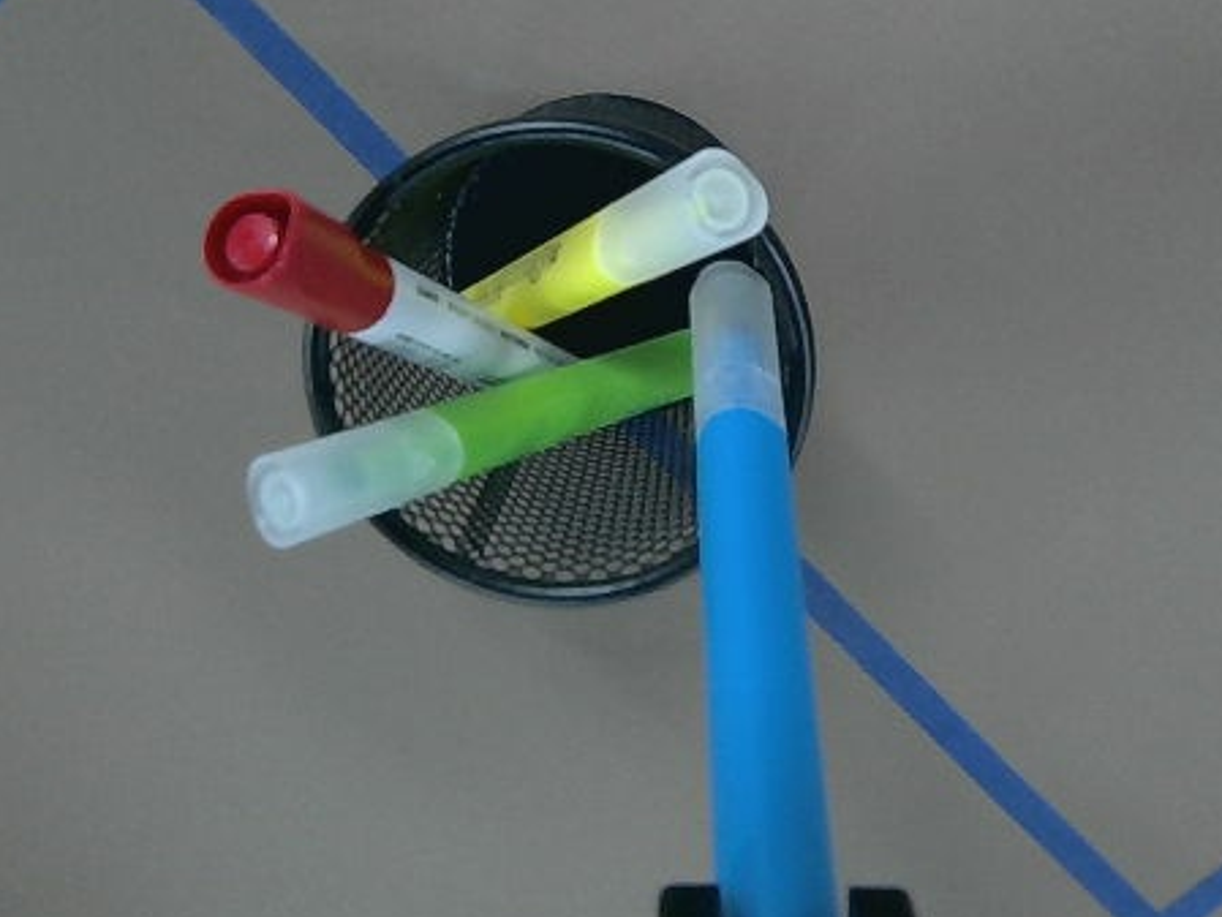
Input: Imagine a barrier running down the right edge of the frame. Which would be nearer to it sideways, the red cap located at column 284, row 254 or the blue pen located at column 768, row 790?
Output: the blue pen
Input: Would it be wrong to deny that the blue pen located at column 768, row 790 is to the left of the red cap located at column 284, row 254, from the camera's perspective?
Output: no
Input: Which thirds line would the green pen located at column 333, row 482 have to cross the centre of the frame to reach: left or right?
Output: right
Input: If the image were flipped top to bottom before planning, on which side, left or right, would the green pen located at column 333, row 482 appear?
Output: left
